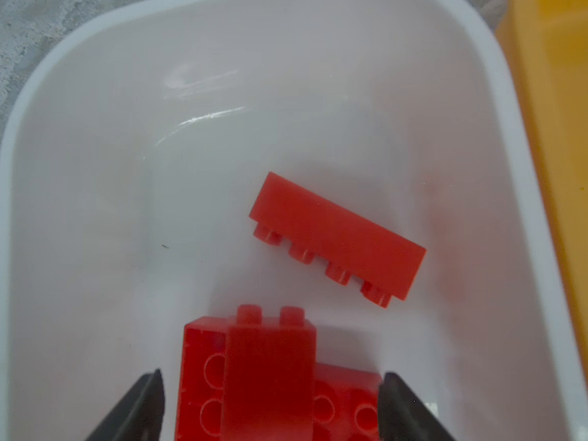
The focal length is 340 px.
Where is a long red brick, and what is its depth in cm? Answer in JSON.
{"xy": [339, 234], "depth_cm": 12.7}
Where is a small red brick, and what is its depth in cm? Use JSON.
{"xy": [268, 390], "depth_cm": 11.7}
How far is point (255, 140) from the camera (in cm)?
16.8
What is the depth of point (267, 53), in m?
0.14
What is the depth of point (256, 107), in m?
0.17
